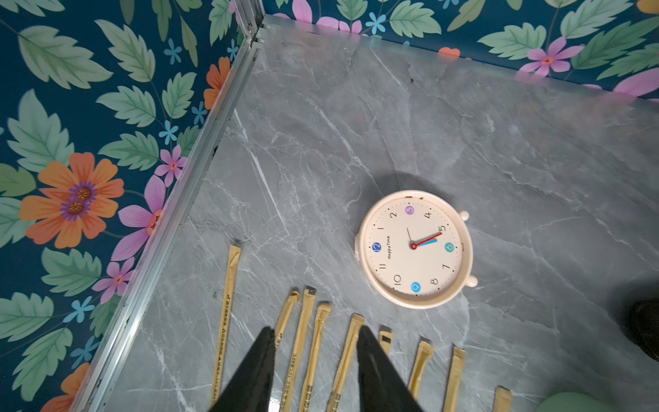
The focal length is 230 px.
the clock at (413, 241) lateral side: right
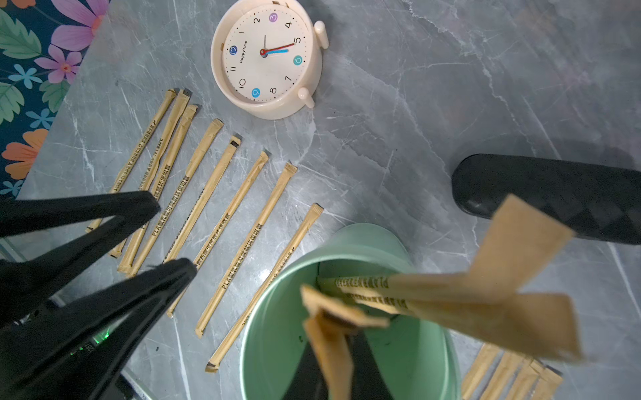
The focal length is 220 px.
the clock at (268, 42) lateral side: left
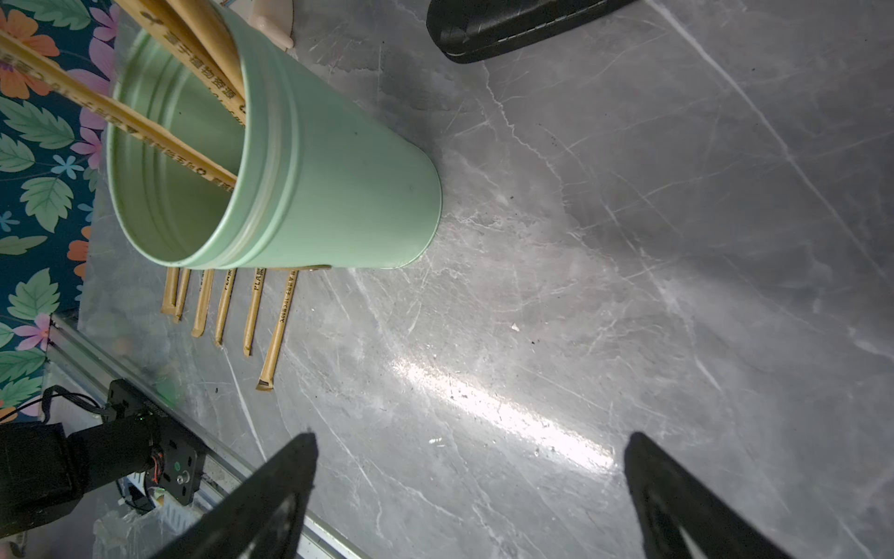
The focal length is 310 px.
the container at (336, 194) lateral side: left
